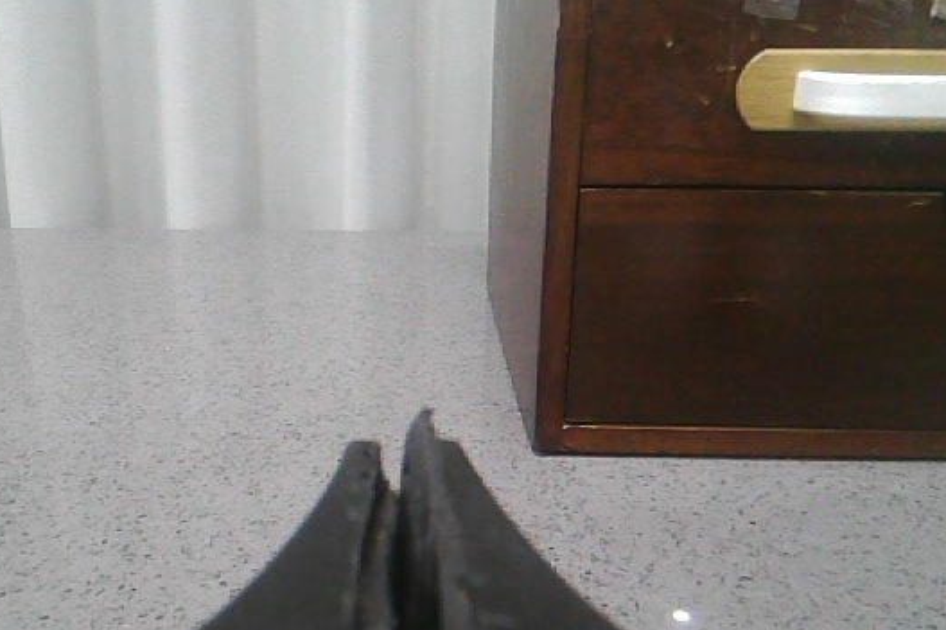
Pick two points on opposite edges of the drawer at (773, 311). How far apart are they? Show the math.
Real span ≈ 9.8 cm
Opposite edges: (772, 425), (775, 190)
Apparent span = √((775 - 772)² + (425 - 190)²) = 235 px
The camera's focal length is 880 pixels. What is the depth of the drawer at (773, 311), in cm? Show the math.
Distance = focal length · real span / apparent span = 880 · 9.8 / 235 = 36.7 cm
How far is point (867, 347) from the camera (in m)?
0.356
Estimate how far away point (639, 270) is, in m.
0.348
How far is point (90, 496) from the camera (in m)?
0.341
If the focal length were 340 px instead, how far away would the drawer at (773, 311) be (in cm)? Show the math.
Distance = focal length · real span / apparent span = 340 · 9.8 / 235 = 14.2 cm
